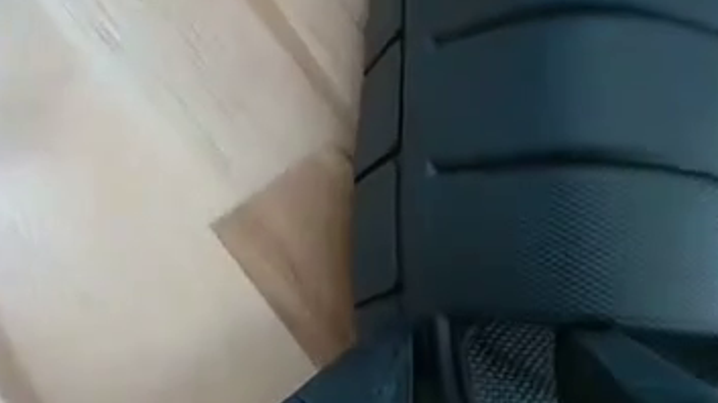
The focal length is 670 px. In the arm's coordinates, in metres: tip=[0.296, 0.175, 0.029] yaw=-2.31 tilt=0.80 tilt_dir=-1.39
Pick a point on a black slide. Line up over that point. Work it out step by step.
Black slide: at (611, 141)
Spot straight below the gripper: (493, 339)
Offset right in the picture ≈ 0.013 m
Offset up in the picture ≈ 0.032 m
Picture right, in the arm's axes = (cos(yaw), sin(yaw)) = (cos(-2.31), sin(-2.31)) = (-0.674, -0.739)
Picture up, in the arm's axes = (-sin(yaw), cos(yaw)) = (0.739, -0.674)
Move = offset right × picture right + offset up × picture up = 0.013 × (-0.674, -0.739) + 0.032 × (0.739, -0.674) = (0.015, -0.031) m
Target = tip + move = (0.296, 0.175) + (0.015, -0.031) = (0.311, 0.144) m
Length of the move = √(0.015² + (-0.031)²) = 0.034 m
Lined up before the move (within 0.02 m)? 0.034 ≥ 0.02, so no
